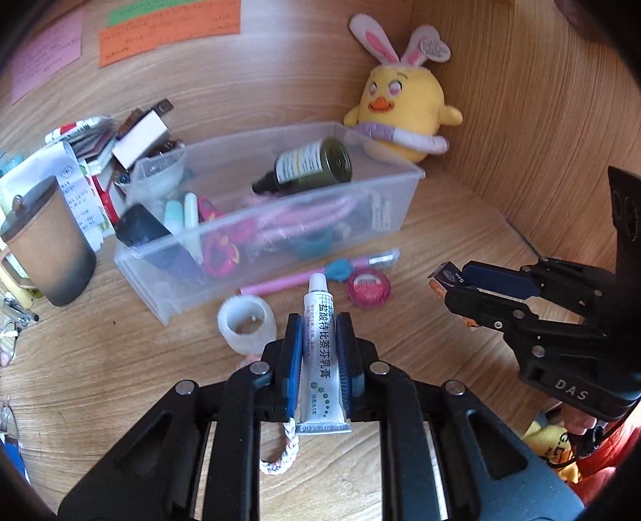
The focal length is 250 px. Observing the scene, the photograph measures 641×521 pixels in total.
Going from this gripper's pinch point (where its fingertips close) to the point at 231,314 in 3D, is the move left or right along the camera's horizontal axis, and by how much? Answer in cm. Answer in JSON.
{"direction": "left", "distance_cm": 6.0}

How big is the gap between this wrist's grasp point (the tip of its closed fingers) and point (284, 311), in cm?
6.2

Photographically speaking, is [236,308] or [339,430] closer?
[339,430]

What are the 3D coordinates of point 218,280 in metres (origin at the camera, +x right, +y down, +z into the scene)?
(-0.076, 0.016, 0.174)

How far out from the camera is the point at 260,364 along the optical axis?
3.18 inches

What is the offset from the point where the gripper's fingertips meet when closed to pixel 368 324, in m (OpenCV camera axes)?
(0.037, 0.016, 0.052)

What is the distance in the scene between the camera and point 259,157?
0.912 feet

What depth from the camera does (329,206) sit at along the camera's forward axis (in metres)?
0.181

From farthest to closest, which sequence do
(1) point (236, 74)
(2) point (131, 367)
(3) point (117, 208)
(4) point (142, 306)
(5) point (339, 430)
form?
(1) point (236, 74), (3) point (117, 208), (4) point (142, 306), (2) point (131, 367), (5) point (339, 430)

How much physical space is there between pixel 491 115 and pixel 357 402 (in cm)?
41.8

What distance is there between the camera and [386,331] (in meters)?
0.178

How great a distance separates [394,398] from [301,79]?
1.400 ft

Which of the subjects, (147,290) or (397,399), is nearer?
(397,399)

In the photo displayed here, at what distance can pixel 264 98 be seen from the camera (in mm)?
320

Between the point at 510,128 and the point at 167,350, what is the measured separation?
48.9 centimetres

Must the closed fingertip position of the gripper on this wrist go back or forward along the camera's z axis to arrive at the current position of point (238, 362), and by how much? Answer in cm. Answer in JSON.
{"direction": "forward", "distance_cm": 2.3}

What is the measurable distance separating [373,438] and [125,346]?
198 millimetres

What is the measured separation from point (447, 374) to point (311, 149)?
7.69 inches

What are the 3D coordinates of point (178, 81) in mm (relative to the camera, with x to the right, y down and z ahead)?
(-200, -249, 234)

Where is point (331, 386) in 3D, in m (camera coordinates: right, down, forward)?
(0.005, 0.056, 0.098)

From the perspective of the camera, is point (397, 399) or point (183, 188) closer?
point (397, 399)

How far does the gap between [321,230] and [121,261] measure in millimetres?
148

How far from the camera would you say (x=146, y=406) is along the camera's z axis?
11.7cm

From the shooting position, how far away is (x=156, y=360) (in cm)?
14.3

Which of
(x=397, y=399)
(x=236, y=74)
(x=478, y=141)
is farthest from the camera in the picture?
(x=478, y=141)

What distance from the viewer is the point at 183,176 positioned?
0.245 meters

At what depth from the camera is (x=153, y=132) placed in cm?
21.5
